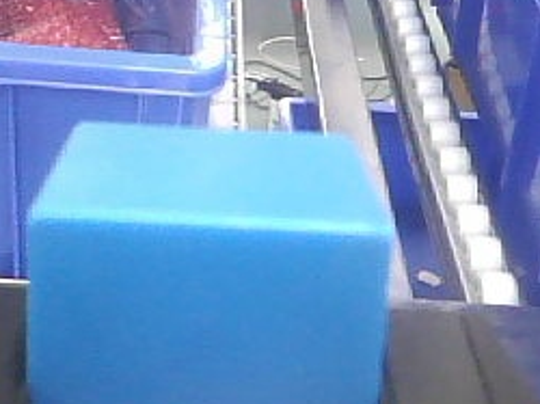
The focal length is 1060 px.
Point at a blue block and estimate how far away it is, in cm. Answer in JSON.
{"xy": [210, 266], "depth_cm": 9.6}
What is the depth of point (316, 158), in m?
0.108
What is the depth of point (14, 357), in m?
0.102
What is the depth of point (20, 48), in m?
0.523
